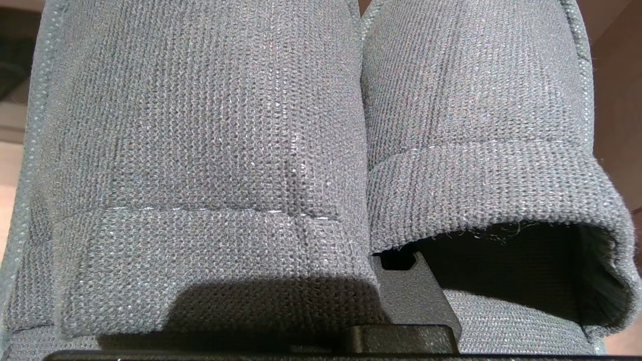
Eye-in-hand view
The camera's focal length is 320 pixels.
What's the camera depth reading for the spot at (609, 19)? Use mm. 901 millimetres.
